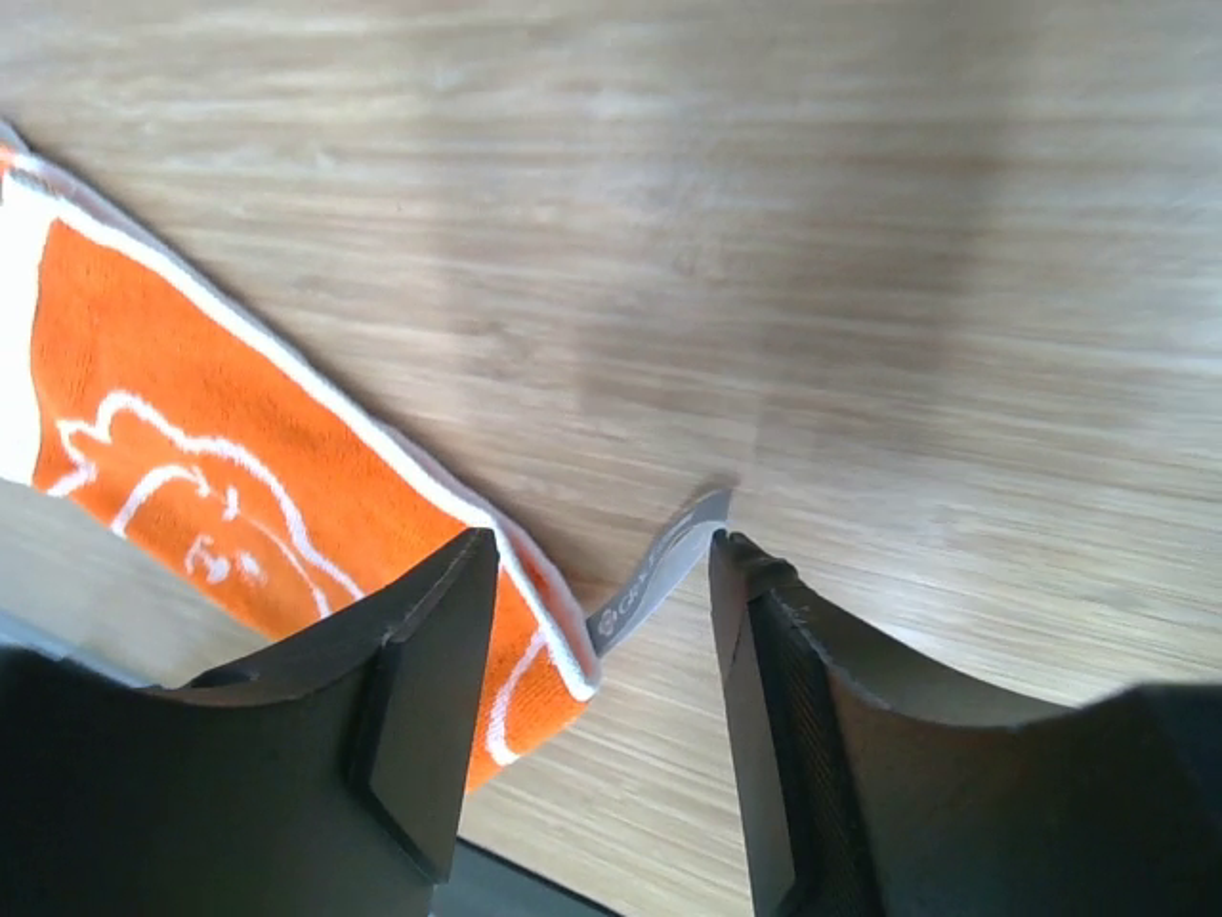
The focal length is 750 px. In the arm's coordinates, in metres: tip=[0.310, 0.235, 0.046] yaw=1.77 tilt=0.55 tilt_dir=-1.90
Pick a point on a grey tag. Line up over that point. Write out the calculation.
Grey tag: at (680, 545)
Going straight down, the gripper lands at: (673, 457)
Gap right in the image ~ 0.005 m
Gap up in the image ~ -0.020 m
Image right, in the arm's axes = (cos(yaw), sin(yaw)) = (cos(1.77), sin(1.77)) = (-0.198, 0.980)
Image up, in the arm's axes = (-sin(yaw), cos(yaw)) = (-0.980, -0.198)
Move = gap right * image right + gap up * image up = 0.005 * (-0.198, 0.980) + (-0.020) * (-0.980, -0.198) = (0.019, 0.009) m
Goal = tip + move = (0.310, 0.235) + (0.019, 0.009) = (0.329, 0.244) m
Length of the move = sqrt(0.019**2 + 0.009**2) = 0.021 m
Lined up before the move (within 0.02 m)? 0.021 >= 0.02, so no
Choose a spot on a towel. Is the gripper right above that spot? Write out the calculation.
Towel: at (159, 409)
Going straight down, the gripper lands at: (673, 457)
Gap right in the image ~ -0.175 m
Gap up in the image ~ -0.028 m, after correcting for the viewing angle (in raw pixels, the point is above the landing spot)
Image right, in the arm's axes = (cos(yaw), sin(yaw)) = (cos(1.77), sin(1.77)) = (-0.198, 0.980)
Image up, in the arm's axes = (-sin(yaw), cos(yaw)) = (-0.980, -0.198)
Move = gap right * image right + gap up * image up = -0.175 * (-0.198, 0.980) + (-0.028) * (-0.980, -0.198) = (0.062, -0.166) m
Goal = tip + move = (0.310, 0.235) + (0.062, -0.166) = (0.372, 0.069) m
Length of the move = sqrt(0.062**2 + (-0.166)**2) = 0.177 m
Lined up (within 0.02 m)? 0.177 >= 0.02, so no
